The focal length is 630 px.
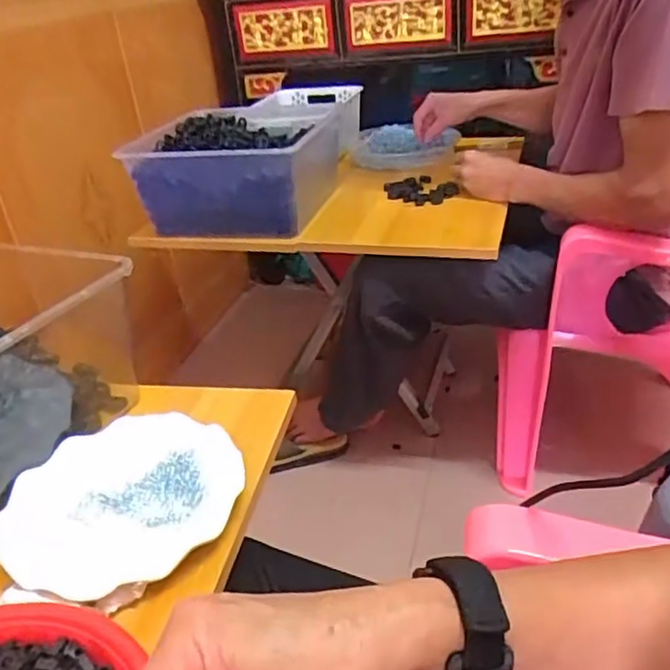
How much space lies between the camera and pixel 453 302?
0.992 m

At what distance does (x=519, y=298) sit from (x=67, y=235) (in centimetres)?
102.7

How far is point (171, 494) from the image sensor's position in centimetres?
51.4

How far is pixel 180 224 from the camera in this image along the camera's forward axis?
41.56 inches

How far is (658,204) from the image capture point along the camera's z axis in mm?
813

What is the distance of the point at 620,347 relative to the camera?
1.050 m

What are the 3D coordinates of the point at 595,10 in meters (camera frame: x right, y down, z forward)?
(0.349, -0.435, 0.847)

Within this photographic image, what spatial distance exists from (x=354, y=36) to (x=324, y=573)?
146.4cm

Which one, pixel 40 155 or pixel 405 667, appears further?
pixel 40 155

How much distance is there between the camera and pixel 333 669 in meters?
0.241

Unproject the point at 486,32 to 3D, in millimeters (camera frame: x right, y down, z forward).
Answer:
(375, -748, 1565)

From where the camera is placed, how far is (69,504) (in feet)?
1.678

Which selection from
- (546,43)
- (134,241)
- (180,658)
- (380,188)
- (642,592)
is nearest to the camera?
(180,658)

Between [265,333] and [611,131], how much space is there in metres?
1.213

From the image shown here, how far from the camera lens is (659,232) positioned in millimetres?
869

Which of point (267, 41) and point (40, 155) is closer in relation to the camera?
point (40, 155)

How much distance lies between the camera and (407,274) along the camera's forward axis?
956 millimetres

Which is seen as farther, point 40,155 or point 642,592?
point 40,155

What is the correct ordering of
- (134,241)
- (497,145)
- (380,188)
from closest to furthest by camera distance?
(134,241) → (380,188) → (497,145)

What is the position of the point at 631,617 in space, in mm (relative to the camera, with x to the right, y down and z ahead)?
(143, 136, 305)

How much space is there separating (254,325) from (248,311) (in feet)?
0.154

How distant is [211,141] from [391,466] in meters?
0.715

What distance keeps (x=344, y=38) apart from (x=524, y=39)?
1.494 feet
